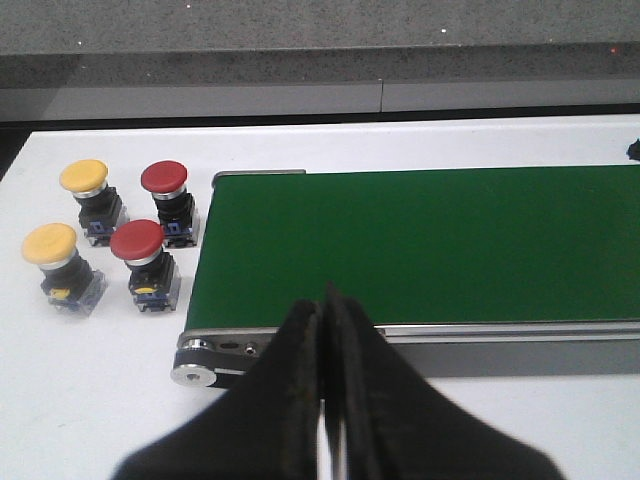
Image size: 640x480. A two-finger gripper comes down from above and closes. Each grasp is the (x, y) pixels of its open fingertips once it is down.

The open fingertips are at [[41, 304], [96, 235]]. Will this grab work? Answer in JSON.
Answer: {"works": true}

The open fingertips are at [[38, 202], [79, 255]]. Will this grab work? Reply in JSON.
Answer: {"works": false, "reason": "finger_hits_object"}

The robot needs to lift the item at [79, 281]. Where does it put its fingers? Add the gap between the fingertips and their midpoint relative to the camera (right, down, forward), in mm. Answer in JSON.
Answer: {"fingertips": [[25, 289], [102, 248]], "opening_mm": 60, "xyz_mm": [-198, 39, 383]}

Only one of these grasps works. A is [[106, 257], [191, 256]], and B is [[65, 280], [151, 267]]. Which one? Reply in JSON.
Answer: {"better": "A", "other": "finger_hits_object"}

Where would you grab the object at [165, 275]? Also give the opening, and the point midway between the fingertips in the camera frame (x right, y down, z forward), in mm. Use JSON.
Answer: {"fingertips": [[108, 280], [185, 248]], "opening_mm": 61, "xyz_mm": [-135, 36, 384]}

